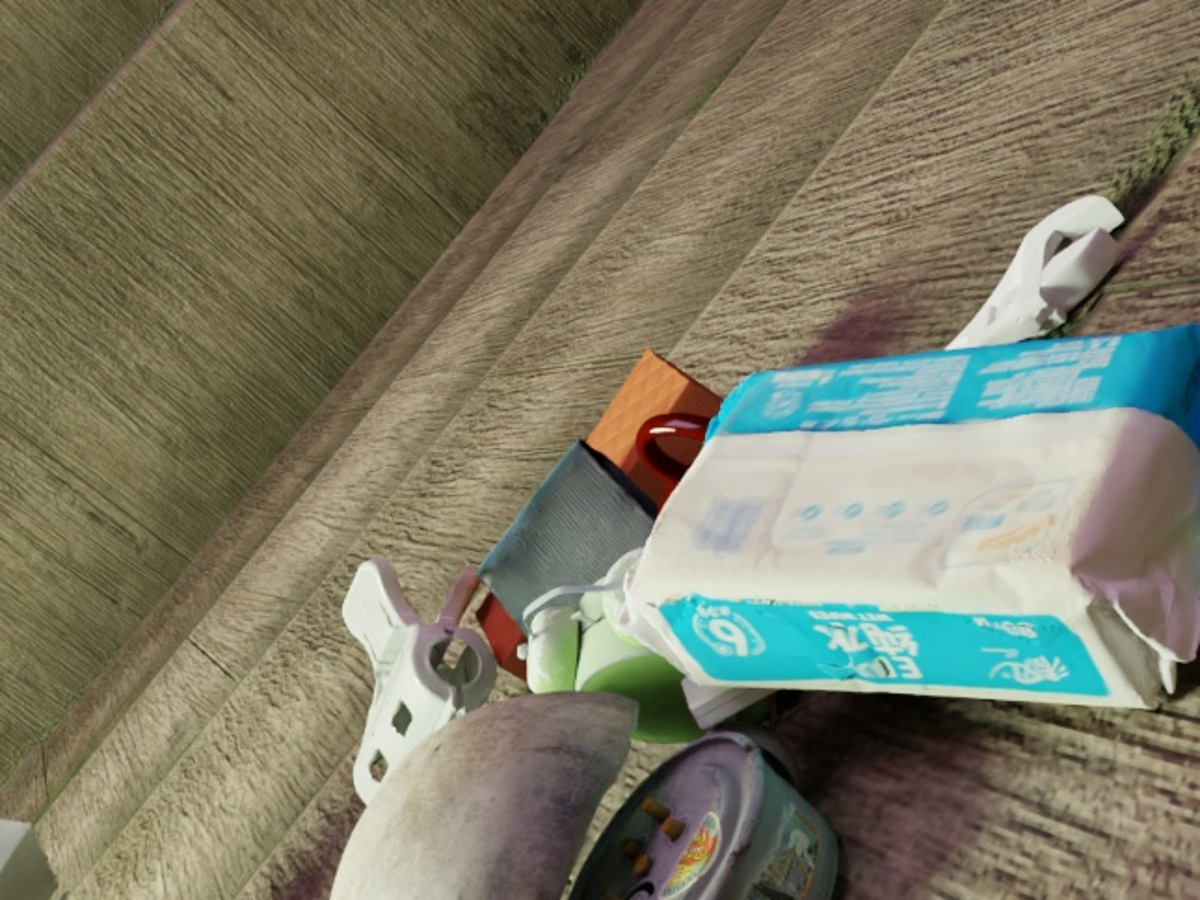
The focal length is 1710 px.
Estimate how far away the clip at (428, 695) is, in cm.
88.8
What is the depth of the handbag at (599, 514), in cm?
89.8
